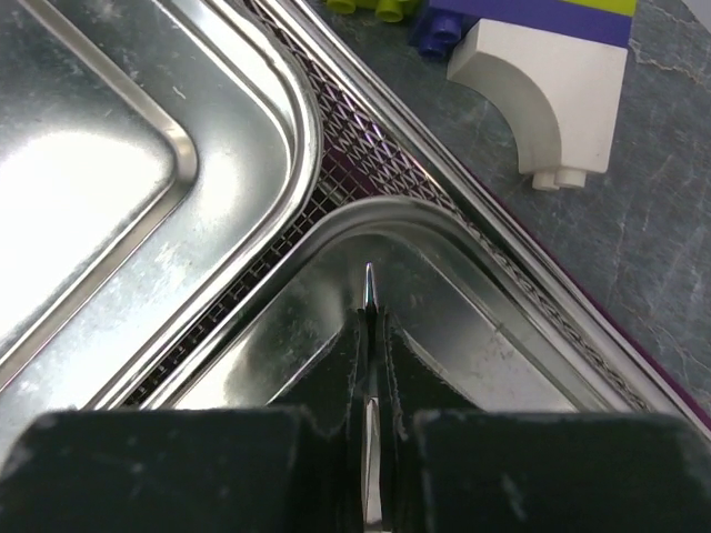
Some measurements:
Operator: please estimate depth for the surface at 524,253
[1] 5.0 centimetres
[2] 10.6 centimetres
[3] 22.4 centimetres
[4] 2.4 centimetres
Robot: [2]
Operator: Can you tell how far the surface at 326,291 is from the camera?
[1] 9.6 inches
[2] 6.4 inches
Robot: [2]
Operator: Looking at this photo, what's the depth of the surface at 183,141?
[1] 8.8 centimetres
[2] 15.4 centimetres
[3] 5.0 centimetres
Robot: [2]
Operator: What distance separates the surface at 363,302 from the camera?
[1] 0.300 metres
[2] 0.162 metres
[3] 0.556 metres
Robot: [2]
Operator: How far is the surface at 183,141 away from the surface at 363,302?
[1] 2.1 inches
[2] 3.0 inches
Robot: [2]
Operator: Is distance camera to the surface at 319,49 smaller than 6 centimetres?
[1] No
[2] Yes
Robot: [1]
